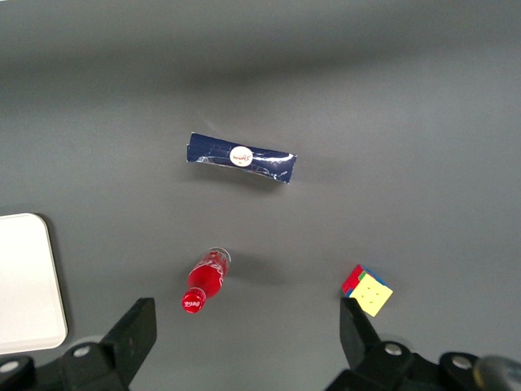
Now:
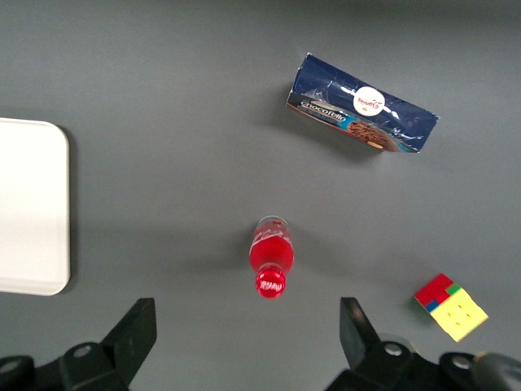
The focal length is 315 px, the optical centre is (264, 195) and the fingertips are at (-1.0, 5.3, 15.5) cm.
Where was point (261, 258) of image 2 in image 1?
[191, 284]
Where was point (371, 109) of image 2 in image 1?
[244, 162]
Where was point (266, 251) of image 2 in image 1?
[194, 278]
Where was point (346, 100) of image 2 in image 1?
[225, 159]
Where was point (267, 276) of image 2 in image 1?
[189, 298]
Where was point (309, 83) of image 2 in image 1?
[197, 153]
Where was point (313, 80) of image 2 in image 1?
[199, 150]
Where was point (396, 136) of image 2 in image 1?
[268, 175]
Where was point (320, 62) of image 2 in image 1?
[202, 136]
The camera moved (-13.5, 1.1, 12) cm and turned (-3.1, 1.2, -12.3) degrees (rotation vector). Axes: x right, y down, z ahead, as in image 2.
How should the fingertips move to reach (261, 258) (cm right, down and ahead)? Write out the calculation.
Match in image 1: (191, 284)
Lens distortion: small
Corrected for the turn = (191, 284) rotated by (3.1, -1.2, 12.3) degrees = (170, 248)
Disparity in x = 170 - 261 = -91 px
Pixels from centre = 170 - 264 = -94 px
Depth = (focal length · move right - pixels from centre · move ahead) / disparity = (315 · (-13.5) - (-94) · 12) / (-91) = (-4252.5 - (-1128)) / (-91) = -3124.5 / (-91) = 34.3 cm
Right of the camera = (x - centre x) · depth / focal length = (261 - 264) · 34.3 / 315 = -0.3 cm
Down from the camera = (y - centre y) · depth / focal length = (258 - 195) · 34.3 / 315 = 6.9 cm
From the fingertips = (right, down, depth) - fingertips = (-0.3, 6.9, 34.3) - (-1.0, 5.3, 15.5) = (0.7, 1.6, 18.8) cm
Would the fingertips close on that exact spot? no
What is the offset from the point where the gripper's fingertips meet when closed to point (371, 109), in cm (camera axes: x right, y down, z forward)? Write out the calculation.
Match in image 1: (244, 162)
Lens distortion: small
Corrected for the turn = (244, 162) rotated by (3.1, -1.2, 12.3) degrees = (247, 140)
Disparity in x = 247 - 371 = -124 px
Pixels from centre = 247 - 264 = -17 px
Depth = (focal length · move right - pixels from centre · move ahead) / disparity = (315 · (-13.5) - (-17) · 12) / (-124) = (-4252.5 - (-204)) / (-124) = -4048.5 / (-124) = 32.6 cm
Right of the camera = (x - centre x) · depth / focal length = (371 - 264) · 32.6 / 315 = 11.1 cm
Down from the camera = (y - centre y) · depth / focal length = (109 - 195) · 32.6 / 315 = -8.9 cm
From the fingertips = (right, down, depth) - fingertips = (11.1, -8.9, 32.6) - (-1.0, 5.3, 15.5) = (12.1, -14.2, 17.1) cm
Would the fingertips close on that exact spot? no
